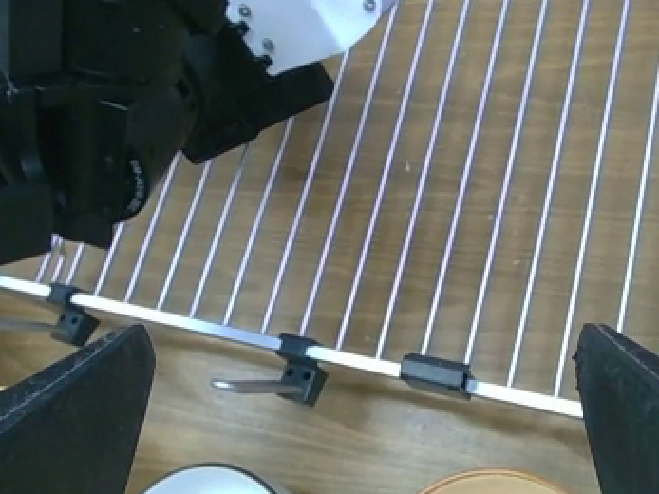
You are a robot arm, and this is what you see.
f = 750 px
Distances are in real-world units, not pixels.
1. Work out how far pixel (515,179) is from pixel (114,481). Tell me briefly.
Estimated: 14.1in.
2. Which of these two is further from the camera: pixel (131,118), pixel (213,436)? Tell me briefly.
Pixel (213,436).
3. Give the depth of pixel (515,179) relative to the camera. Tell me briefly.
17.6in from the camera.
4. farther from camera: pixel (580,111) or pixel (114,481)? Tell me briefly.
Farther: pixel (580,111)
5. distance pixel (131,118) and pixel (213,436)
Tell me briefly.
About 9.3in, straight-line.
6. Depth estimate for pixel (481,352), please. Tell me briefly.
Pixel (481,352) sits about 16.5in away.
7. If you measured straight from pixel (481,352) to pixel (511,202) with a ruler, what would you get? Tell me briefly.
Close to 3.7in.
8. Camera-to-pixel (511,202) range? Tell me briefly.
I'd say 17.5in.
